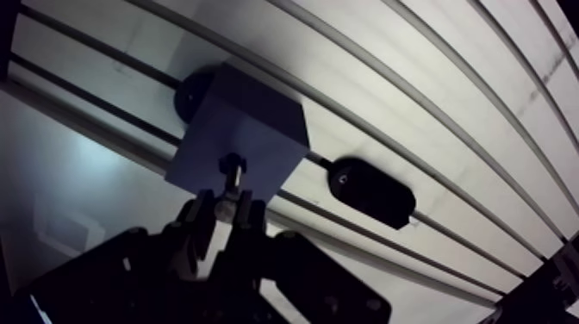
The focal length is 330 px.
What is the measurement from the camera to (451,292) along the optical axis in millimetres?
434

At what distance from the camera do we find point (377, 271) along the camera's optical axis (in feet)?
1.24

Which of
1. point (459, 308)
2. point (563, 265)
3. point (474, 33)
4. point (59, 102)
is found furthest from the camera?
point (563, 265)

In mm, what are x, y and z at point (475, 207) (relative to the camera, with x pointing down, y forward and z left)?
(44, 351, -228)

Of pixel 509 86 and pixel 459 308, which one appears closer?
pixel 509 86

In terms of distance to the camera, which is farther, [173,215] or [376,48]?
[173,215]

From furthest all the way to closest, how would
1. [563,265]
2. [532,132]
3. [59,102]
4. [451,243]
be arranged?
1. [563,265]
2. [451,243]
3. [532,132]
4. [59,102]

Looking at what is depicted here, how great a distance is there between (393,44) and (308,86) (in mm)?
79

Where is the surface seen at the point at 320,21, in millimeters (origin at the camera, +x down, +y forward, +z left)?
(-116, 236, -27)

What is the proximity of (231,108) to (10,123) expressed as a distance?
253 mm

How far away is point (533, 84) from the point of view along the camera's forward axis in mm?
255

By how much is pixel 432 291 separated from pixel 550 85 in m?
0.32

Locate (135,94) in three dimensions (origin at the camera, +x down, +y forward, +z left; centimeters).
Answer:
(-6.5, 25.6, 12.9)

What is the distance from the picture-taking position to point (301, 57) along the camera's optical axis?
0.25 meters

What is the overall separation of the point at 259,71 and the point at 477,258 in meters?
0.39

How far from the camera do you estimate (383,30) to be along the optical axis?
0.23m

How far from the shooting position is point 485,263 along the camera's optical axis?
1.350ft

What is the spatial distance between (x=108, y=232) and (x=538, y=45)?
19.40 inches

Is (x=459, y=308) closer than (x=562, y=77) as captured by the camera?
No

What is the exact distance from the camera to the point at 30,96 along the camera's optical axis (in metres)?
0.24

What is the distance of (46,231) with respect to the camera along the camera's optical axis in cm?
33.2

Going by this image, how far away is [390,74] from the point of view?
0.861ft

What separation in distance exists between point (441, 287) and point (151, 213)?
0.40 metres
